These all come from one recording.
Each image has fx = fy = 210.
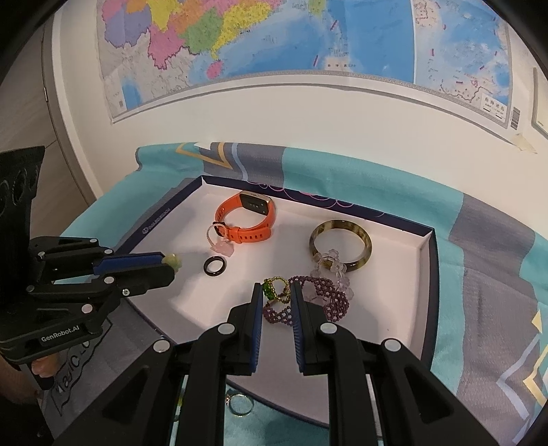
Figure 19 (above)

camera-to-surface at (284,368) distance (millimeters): 129
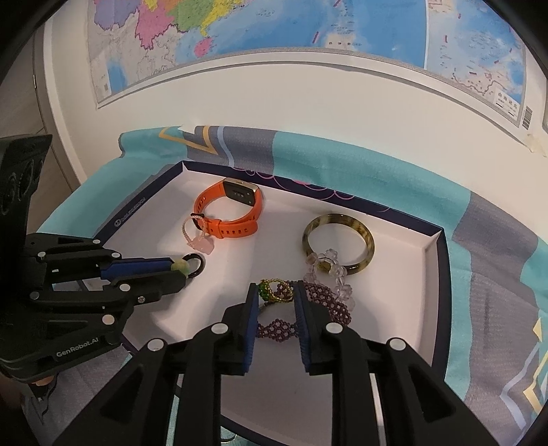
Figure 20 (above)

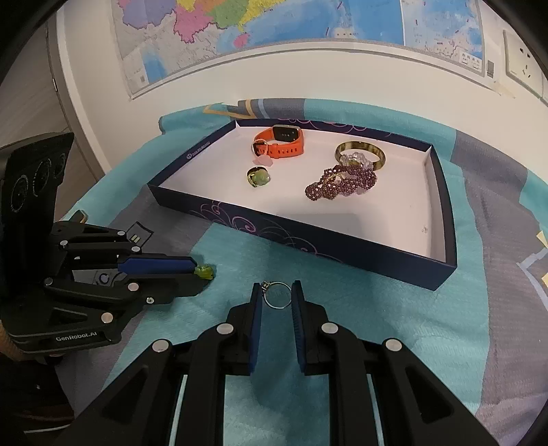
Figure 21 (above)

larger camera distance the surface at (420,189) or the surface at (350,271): surface at (420,189)
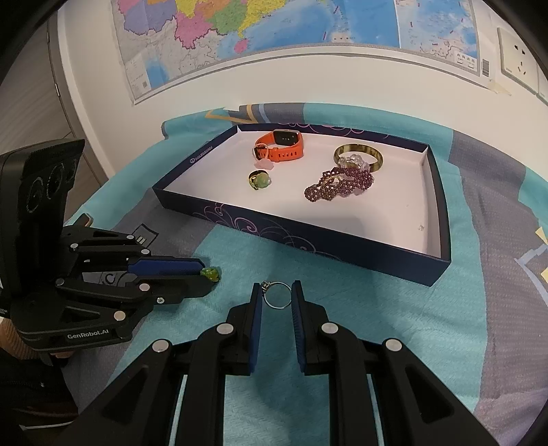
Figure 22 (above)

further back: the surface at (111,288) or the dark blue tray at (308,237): dark blue tray at (308,237)
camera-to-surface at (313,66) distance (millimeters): 259
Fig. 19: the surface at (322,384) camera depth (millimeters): 118
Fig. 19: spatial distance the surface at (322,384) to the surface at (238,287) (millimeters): 107
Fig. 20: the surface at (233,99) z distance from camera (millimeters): 241
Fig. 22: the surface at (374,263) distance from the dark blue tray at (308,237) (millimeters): 50
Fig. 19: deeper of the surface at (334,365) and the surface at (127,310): surface at (127,310)
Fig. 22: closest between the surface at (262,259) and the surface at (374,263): surface at (374,263)
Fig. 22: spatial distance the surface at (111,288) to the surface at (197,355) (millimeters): 77
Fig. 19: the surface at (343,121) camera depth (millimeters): 223
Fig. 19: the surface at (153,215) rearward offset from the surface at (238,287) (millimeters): 44
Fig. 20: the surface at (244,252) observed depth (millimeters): 172
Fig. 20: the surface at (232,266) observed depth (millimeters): 164
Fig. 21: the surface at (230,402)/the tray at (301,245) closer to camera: surface at (230,402)
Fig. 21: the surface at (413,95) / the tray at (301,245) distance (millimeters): 295
